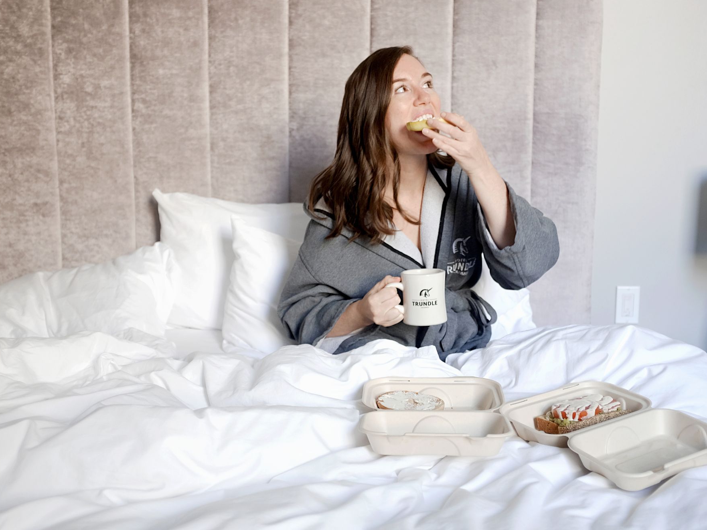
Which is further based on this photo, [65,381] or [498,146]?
[498,146]

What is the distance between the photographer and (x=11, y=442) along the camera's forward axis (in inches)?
31.9

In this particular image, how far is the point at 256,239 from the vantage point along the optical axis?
163cm

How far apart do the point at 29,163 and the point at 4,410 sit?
1.12 metres

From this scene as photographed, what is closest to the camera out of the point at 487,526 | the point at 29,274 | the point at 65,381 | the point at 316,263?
the point at 487,526

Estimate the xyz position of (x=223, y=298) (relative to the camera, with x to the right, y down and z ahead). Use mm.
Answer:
(-372, 97, 1747)

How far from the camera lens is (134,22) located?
1838mm

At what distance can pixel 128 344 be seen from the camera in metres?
1.30

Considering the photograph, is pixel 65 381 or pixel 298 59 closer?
pixel 65 381

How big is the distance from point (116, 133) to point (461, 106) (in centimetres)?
106

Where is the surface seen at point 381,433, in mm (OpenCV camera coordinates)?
(40, 236, 857)

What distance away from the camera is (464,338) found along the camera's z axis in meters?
1.41

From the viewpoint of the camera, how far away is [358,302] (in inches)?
52.3

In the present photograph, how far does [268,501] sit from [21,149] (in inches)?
62.7

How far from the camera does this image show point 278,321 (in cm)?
160

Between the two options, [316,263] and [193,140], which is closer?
[316,263]

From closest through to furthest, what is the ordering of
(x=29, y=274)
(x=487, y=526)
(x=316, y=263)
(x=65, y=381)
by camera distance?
(x=487, y=526)
(x=65, y=381)
(x=316, y=263)
(x=29, y=274)

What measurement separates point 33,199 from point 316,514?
1.60m

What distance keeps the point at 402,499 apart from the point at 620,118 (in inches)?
63.5

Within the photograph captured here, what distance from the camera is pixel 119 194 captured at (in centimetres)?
189

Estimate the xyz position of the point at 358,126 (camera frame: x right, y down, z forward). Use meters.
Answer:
(0.01, -0.32, 1.41)

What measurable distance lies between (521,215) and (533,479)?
0.63 m

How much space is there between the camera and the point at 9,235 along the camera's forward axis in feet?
6.18
